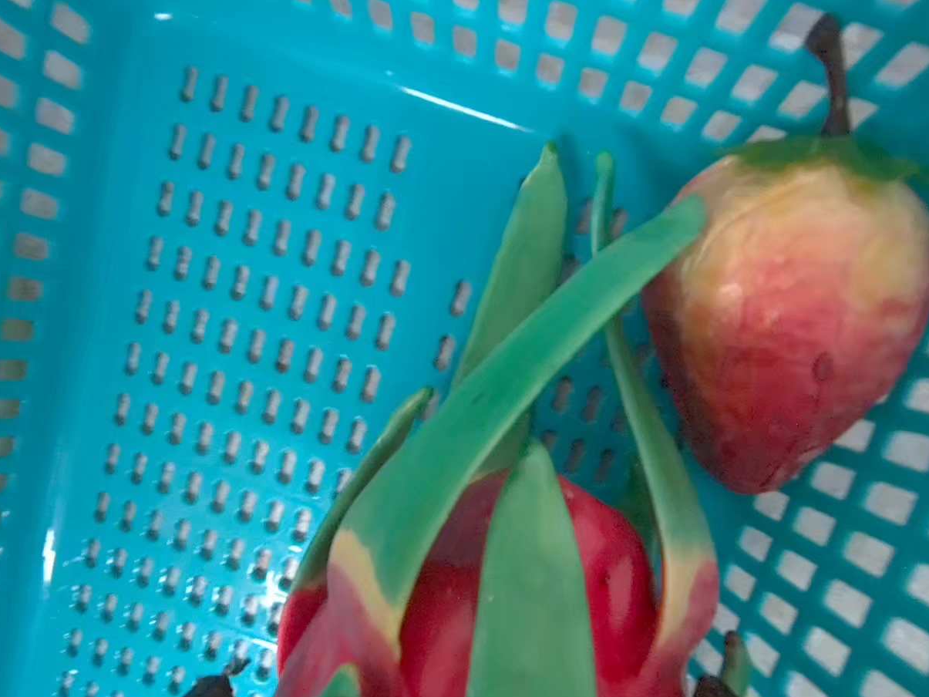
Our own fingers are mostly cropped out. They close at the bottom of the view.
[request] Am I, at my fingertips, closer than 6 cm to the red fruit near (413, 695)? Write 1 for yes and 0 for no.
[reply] 1
